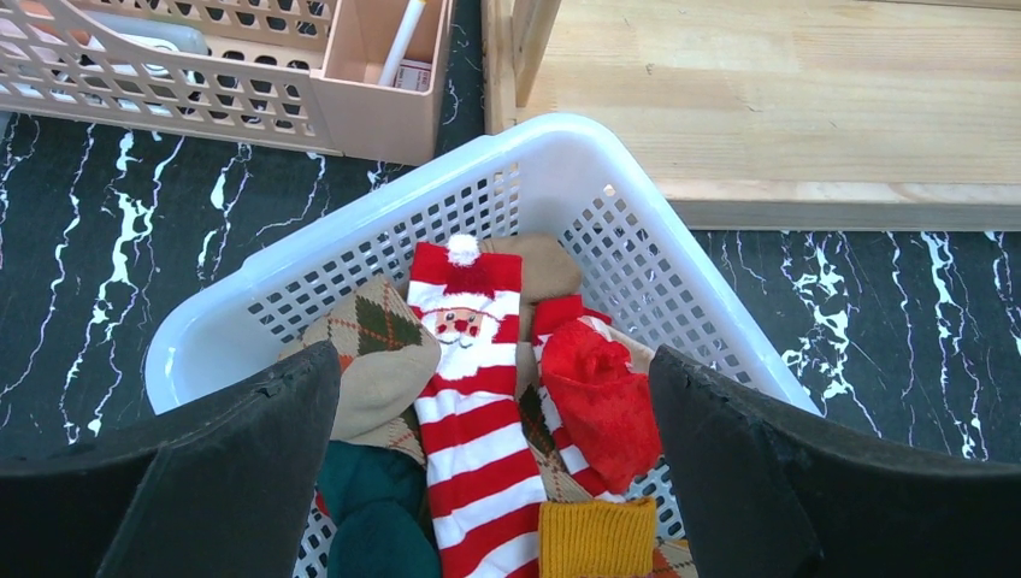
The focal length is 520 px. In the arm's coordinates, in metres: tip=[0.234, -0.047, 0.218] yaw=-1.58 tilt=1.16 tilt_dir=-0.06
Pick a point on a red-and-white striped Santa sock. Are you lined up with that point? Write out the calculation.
Red-and-white striped Santa sock: pixel (482, 422)
Going straight down, the gripper lands at: (464, 399)
Offset right in the image ≈ 0.009 m
Offset up in the image ≈ -0.012 m
Image right, in the arm's axes = (cos(yaw), sin(yaw)) = (cos(-1.58), sin(-1.58)) = (-0.009, -1.000)
Image up, in the arm's axes = (-sin(yaw), cos(yaw)) = (1.000, -0.009)
Move = offset right · image right + offset up · image up = 0.009 · (-0.009, -1.000) + (-0.012) · (1.000, -0.009) = (-0.012, -0.009) m
New position = tip + move = (0.234, -0.047) + (-0.012, -0.009) = (0.222, -0.056) m
Distance to move = √((-0.012)² + (-0.009)²) = 0.015 m
Lined up (within 0.02 m)? 0.015 < 0.02, so yes
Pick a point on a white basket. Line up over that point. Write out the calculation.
White basket: pixel (530, 139)
Going straight down, the gripper lands at: (464, 399)
Offset right in the image ≈ 0.030 m
Offset up in the image ≈ 0.133 m
Image right, in the arm's axes = (cos(yaw), sin(yaw)) = (cos(-1.58), sin(-1.58)) = (-0.009, -1.000)
Image up, in the arm's axes = (-sin(yaw), cos(yaw)) = (1.000, -0.009)
Move = offset right · image right + offset up · image up = 0.030 · (-0.009, -1.000) + 0.133 · (1.000, -0.009) = (0.133, -0.031) m
New position = tip + move = (0.234, -0.047) + (0.133, -0.031) = (0.367, -0.078) m
Distance to move = √(0.133² + (-0.031)²) = 0.137 m
Lined up before moving (within 0.02 m)? 0.137 ≥ 0.02, so no
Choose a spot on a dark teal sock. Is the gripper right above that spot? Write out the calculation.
Dark teal sock: pixel (373, 506)
Going straight down, the gripper lands at: (464, 399)
Offset right in the image ≈ -0.045 m
Offset up in the image ≈ -0.053 m
Image right, in the arm's axes = (cos(yaw), sin(yaw)) = (cos(-1.58), sin(-1.58)) = (-0.009, -1.000)
Image up, in the arm's axes = (-sin(yaw), cos(yaw)) = (1.000, -0.009)
Move = offset right · image right + offset up · image up = -0.045 · (-0.009, -1.000) + (-0.053) · (1.000, -0.009) = (-0.053, 0.045) m
New position = tip + move = (0.234, -0.047) + (-0.053, 0.045) = (0.181, -0.002) m
Distance to move = √((-0.053)² + 0.045²) = 0.070 m
Lined up (within 0.02 m)? 0.070 ≥ 0.02, so no
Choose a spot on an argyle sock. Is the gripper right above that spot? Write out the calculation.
Argyle sock: pixel (367, 331)
Going straight down, the gripper lands at: (464, 399)
Offset right in the image ≈ -0.052 m
Offset up in the image ≈ 0.033 m
Image right, in the arm's axes = (cos(yaw), sin(yaw)) = (cos(-1.58), sin(-1.58)) = (-0.009, -1.000)
Image up, in the arm's axes = (-sin(yaw), cos(yaw)) = (1.000, -0.009)
Move = offset right · image right + offset up · image up = -0.052 · (-0.009, -1.000) + 0.033 · (1.000, -0.009) = (0.033, 0.052) m
New position = tip + move = (0.234, -0.047) + (0.033, 0.052) = (0.267, 0.005) m
Distance to move = √(0.033² + 0.052²) = 0.062 m
Lined up (within 0.02 m)? 0.062 ≥ 0.02, so no
